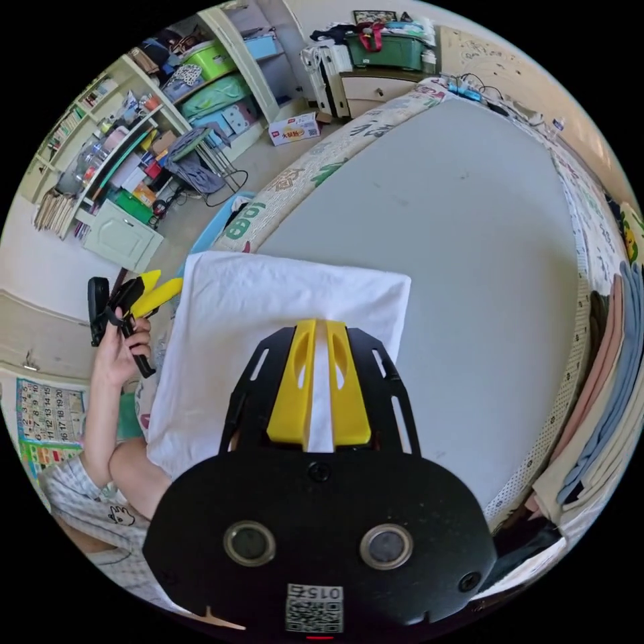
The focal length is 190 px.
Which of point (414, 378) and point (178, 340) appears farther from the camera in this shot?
point (178, 340)

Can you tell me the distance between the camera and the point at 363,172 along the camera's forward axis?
35.7 centimetres

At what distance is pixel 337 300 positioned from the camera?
277 mm

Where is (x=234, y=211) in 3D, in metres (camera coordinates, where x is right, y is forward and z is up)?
(-0.507, 0.882, 0.676)

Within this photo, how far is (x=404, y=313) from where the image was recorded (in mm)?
259

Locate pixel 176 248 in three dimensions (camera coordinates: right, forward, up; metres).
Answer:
(-1.643, 1.619, 0.922)

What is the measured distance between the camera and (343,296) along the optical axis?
0.28 meters

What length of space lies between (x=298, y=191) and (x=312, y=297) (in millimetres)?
327

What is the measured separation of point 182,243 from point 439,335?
2373mm

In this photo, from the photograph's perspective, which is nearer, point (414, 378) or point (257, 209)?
point (414, 378)

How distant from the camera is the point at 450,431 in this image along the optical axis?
217 millimetres

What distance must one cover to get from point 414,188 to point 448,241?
0.16m

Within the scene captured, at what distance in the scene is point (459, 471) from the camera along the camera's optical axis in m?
0.20

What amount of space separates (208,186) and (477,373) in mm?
2573

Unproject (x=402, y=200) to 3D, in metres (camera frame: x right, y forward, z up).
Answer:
(0.158, 0.318, 0.267)

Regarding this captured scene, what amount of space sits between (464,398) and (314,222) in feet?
1.33

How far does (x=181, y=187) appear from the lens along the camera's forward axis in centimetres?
181.0

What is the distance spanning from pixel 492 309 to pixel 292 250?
371mm

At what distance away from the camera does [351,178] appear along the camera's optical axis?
0.36 m

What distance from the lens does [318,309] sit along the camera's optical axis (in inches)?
11.08
